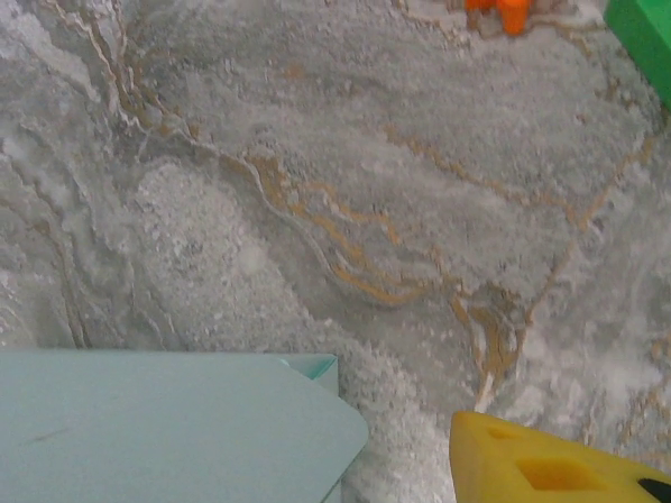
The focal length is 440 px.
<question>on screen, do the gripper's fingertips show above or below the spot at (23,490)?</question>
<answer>above</answer>
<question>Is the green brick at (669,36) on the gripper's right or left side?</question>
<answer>right</answer>
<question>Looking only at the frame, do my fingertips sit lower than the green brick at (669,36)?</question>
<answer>yep</answer>
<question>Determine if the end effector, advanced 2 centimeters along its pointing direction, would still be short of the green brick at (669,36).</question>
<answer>yep</answer>
